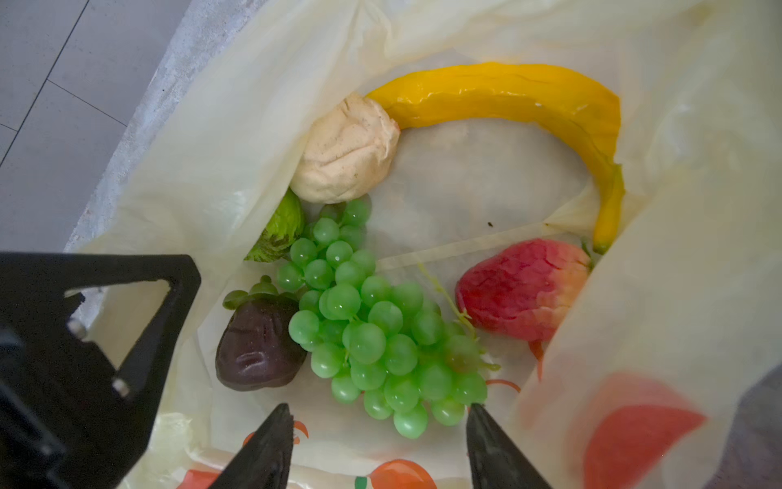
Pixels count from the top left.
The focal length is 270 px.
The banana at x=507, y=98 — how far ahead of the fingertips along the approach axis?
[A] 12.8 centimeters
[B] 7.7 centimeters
A
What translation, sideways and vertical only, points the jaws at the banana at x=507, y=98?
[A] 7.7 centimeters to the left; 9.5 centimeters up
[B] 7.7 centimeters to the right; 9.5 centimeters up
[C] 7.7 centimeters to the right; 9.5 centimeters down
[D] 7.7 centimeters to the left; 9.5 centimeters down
B
